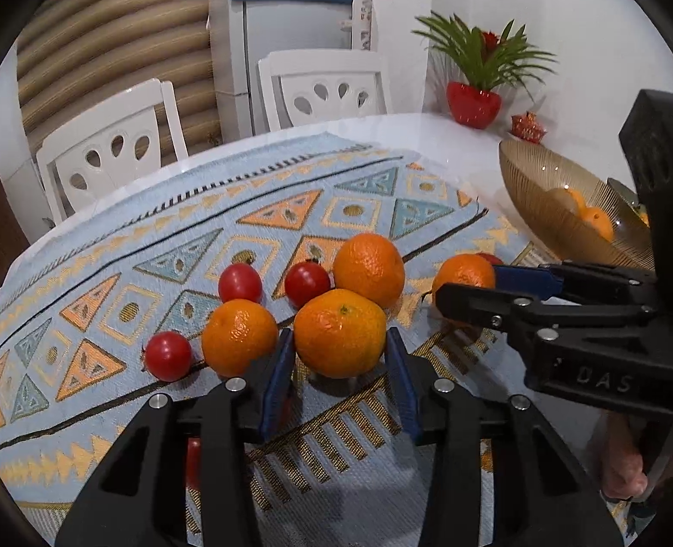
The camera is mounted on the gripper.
> Okay, how far behind the patterned cloth seen at (123, 270) does point (521, 84) sit?
Roughly 11.4 inches farther from the camera.
> Could you estimate how far point (217, 129) is from the camera?
52.1 inches or so.
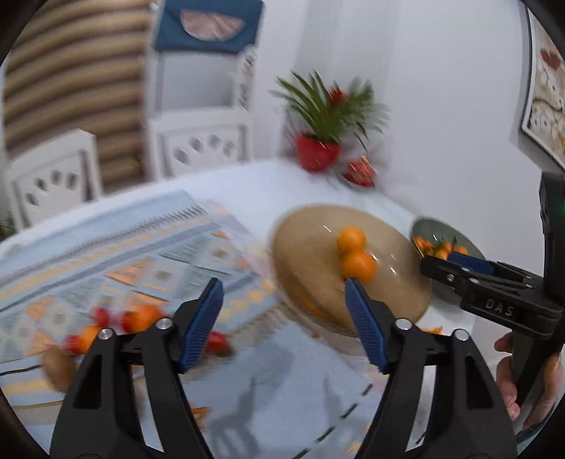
> Okay, how far behind point (363, 320) does point (415, 304) sit?
Roughly 7.4 inches farther from the camera.
> Could you estimate how far the patterned mat seen at (123, 247) is from the camera?
11.9 inches or so.
